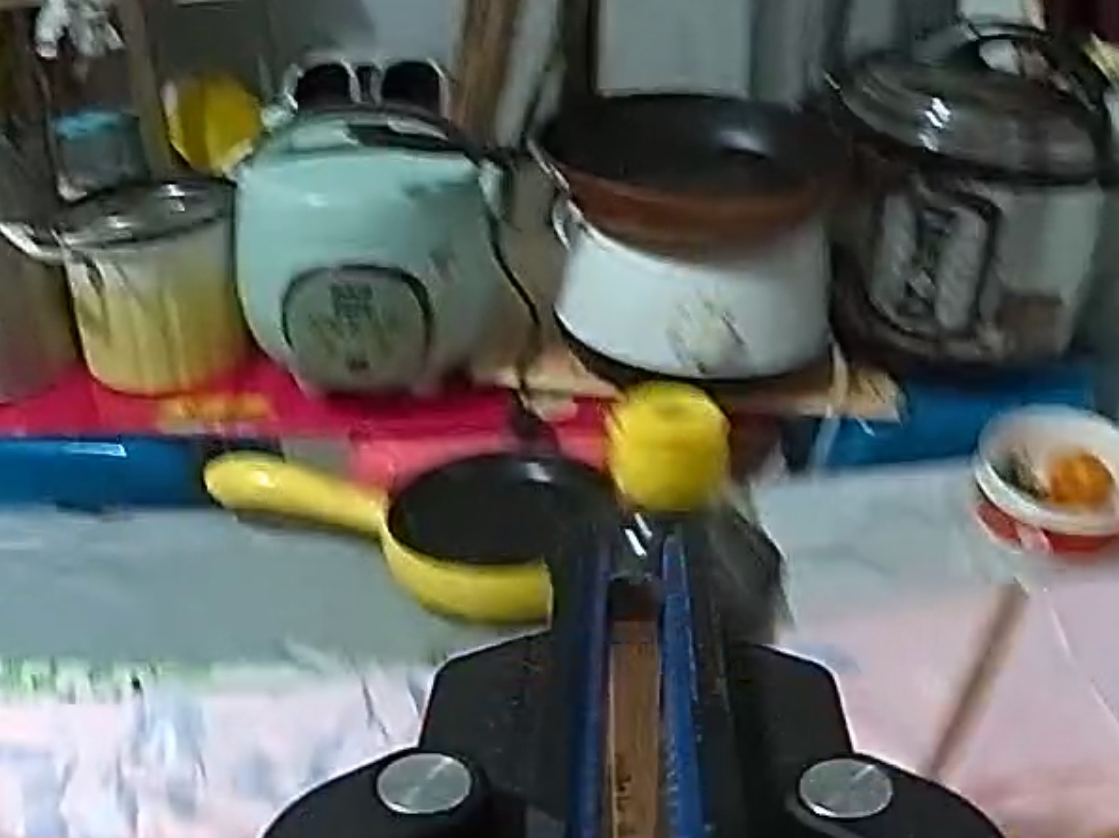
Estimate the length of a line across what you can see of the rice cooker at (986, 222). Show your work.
Actual size ≈ 30.0 cm
Edge pixels: (980, 22), (992, 369)
Size in the image = sqrt((992 - 980)^2 + (369 - 22)^2) = 347 px
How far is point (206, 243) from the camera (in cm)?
89.0
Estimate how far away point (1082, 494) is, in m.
0.71
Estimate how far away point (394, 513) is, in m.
0.71
